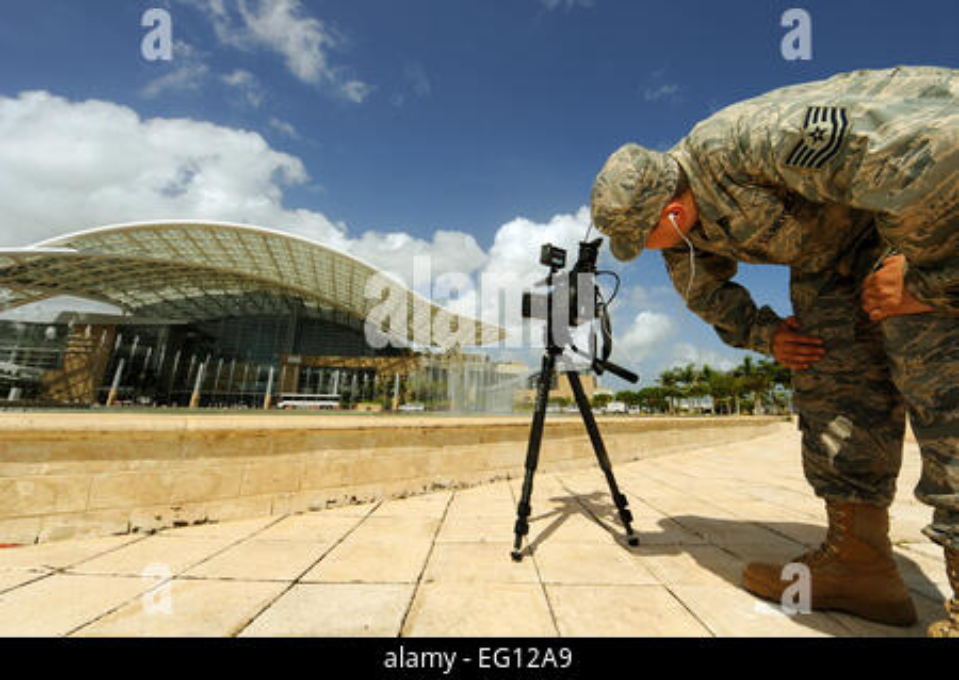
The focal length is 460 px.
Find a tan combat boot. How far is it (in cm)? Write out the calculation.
Location: (847, 568)
Edge pixels: (746, 565), (898, 572)
Size in pixels = √((898 − 746)² + (572 − 565)²) = 152 px
Actual size ≈ 28.6 cm
Depth = focal length × actual size / size in pixels = 460 × 28.6 / 152 = 86.6 cm
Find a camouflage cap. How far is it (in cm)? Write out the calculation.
Location: (631, 197)
Edge pixels: (614, 256), (648, 150)
Size in pixels = √((648 − 614)² + (256 − 150)²) = 111 px
Actual size ≈ 21.5 cm
Depth = focal length × actual size / size in pixels = 460 × 21.5 / 111 = 89.1 cm
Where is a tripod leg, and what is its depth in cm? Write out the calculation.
Location: (533, 452)
Edge pixels: (516, 561), (550, 352)
Size in pixels = √((550 − 516)² + (561 − 352)²) = 212 px
Actual size ≈ 53.9 cm
Depth = focal length × actual size / size in pixels = 460 × 53.9 / 212 = 117.0 cm
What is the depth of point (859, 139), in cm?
66.9
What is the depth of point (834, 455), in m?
0.890
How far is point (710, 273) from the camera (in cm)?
104.5
